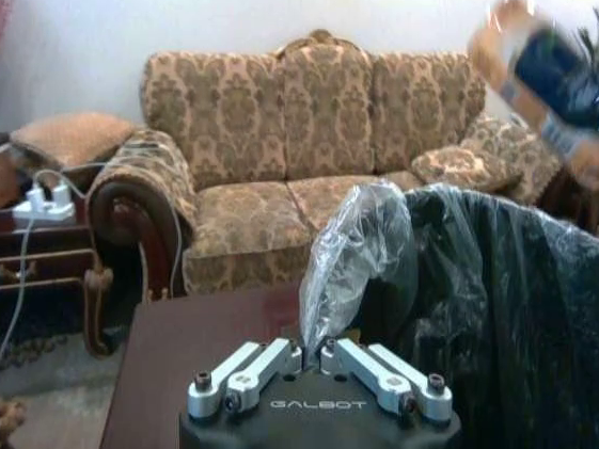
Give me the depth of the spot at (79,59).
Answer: about 186 centimetres
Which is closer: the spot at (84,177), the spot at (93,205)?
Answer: the spot at (93,205)
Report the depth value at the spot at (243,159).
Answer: about 187 centimetres
